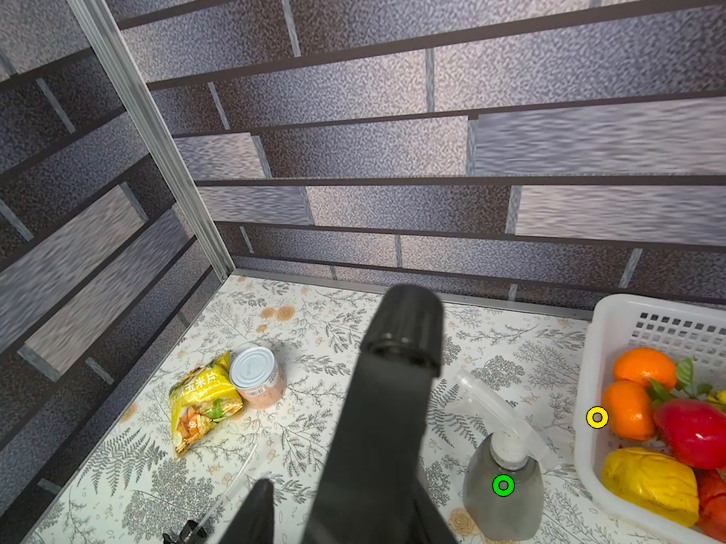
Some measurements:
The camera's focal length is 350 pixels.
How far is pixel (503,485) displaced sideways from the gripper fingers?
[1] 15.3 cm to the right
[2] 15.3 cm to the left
[1]
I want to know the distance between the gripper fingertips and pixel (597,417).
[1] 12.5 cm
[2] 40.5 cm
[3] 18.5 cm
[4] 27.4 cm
[2]
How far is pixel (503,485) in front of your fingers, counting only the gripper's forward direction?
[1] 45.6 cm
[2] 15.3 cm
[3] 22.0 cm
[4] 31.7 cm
[2]
